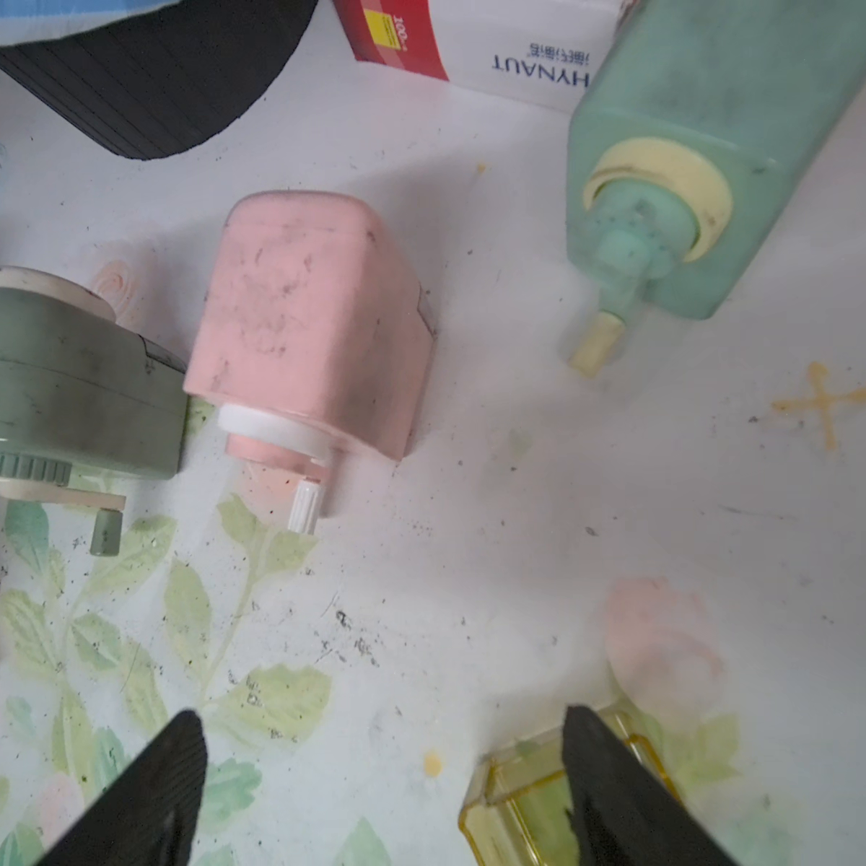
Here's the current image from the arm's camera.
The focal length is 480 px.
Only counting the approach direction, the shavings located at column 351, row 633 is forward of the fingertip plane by 8.3 cm.
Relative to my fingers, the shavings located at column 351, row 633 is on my left.
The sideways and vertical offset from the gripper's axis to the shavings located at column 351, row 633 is 1.4 cm left and 6.1 cm down.
